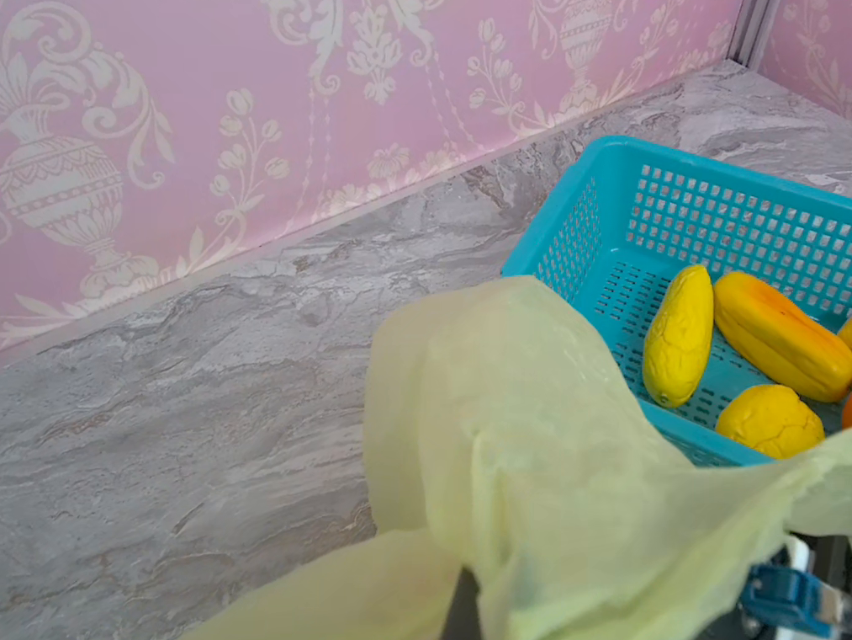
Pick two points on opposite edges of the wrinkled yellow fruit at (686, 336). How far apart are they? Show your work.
True size ≈ 5.0 cm
Edges: (649, 330), (712, 341)
Size in pixels = √((712 - 649)² + (341 - 330)²) = 64 px
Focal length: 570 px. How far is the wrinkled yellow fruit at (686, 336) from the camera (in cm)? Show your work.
Distance from the camera = focal length · true size / size in pixels = 570 · 5.0 / 64 = 44.5 cm
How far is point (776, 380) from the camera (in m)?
0.461
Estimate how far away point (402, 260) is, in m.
0.566
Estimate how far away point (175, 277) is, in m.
0.565
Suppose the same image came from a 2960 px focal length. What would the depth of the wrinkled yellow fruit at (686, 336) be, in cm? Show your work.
Distance from the camera = focal length · true size / size in pixels = 2960 · 5.0 / 64 = 231.2 cm
